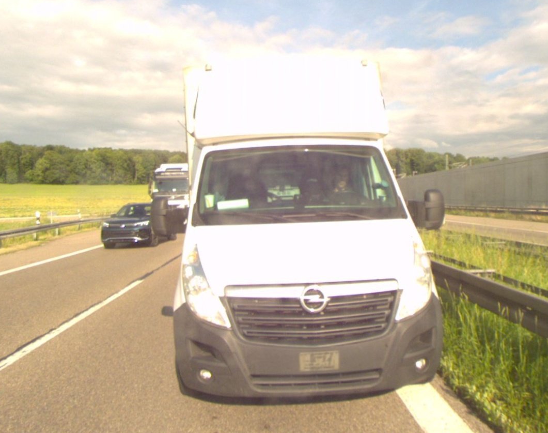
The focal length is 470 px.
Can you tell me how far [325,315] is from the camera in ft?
9.94

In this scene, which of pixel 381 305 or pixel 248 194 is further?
pixel 248 194

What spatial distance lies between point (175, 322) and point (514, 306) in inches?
129

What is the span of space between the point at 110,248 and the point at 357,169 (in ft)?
46.9

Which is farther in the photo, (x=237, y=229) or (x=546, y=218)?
(x=546, y=218)

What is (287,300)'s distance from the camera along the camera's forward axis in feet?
9.90

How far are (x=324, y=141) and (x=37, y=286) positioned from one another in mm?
8409

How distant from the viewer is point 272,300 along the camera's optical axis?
120 inches

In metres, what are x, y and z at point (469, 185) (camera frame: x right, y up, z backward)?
(24.33, 3.85, -58.07)

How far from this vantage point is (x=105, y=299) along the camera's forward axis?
8422 millimetres

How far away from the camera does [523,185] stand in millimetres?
45555

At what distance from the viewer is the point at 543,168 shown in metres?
42.2

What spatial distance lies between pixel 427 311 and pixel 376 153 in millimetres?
1732

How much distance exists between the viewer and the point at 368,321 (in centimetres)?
297

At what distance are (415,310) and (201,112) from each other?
261 cm

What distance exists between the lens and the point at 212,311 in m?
3.05

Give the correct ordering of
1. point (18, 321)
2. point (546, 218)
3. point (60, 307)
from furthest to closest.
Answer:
point (546, 218), point (60, 307), point (18, 321)

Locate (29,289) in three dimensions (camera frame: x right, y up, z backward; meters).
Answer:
(-5.02, -1.49, -9.75)

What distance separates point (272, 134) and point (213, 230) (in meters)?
1.07

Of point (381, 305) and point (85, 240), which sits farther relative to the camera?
point (85, 240)

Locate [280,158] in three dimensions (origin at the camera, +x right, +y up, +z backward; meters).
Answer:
(0.06, 0.54, -4.38)

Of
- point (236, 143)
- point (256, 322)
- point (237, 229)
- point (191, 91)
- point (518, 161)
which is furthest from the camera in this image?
point (518, 161)

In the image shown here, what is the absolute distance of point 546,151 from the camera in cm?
4164
